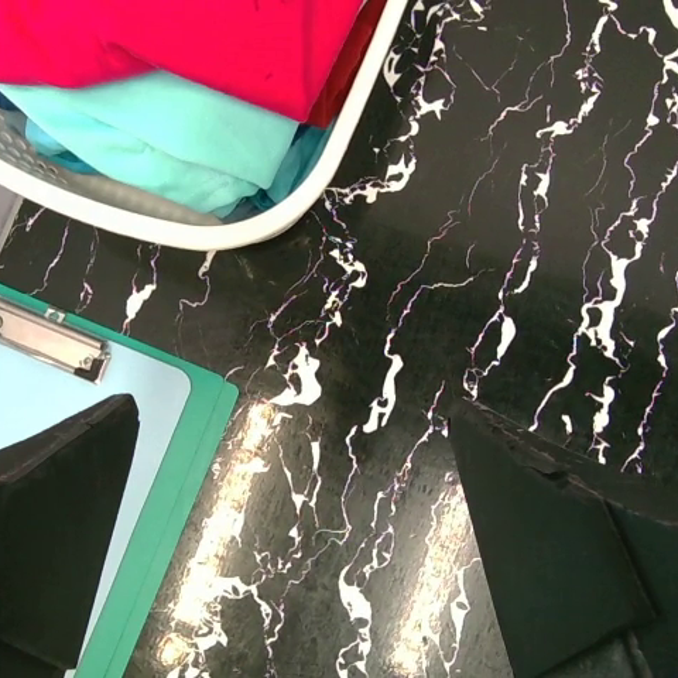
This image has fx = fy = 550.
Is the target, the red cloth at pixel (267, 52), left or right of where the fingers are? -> left
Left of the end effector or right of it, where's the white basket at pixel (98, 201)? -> left
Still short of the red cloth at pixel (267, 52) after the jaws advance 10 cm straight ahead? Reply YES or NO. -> YES
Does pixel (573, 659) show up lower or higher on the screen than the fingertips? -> lower
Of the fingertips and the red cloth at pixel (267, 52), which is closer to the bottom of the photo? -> the fingertips
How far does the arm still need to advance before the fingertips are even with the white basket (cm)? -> roughly 18.5 cm
